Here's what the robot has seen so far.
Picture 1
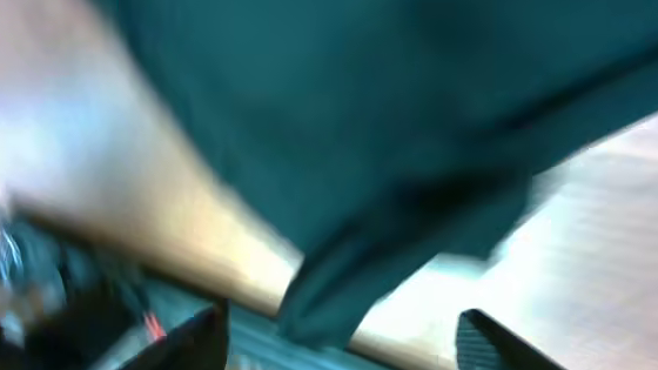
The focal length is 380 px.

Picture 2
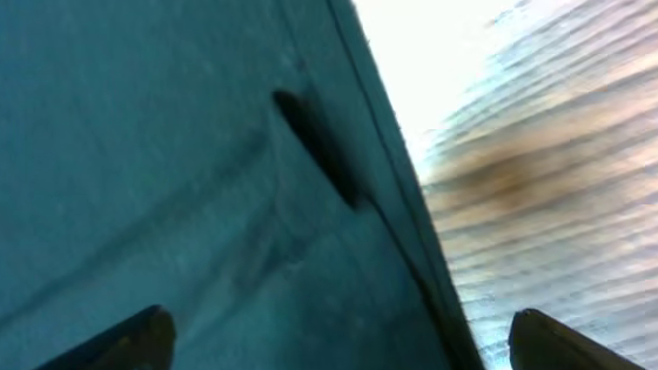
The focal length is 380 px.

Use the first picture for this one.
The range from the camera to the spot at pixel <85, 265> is 0.29 m.
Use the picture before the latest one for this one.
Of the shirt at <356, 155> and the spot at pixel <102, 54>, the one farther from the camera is the spot at pixel <102, 54>.
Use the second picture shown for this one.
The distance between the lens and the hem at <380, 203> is 0.14 m.
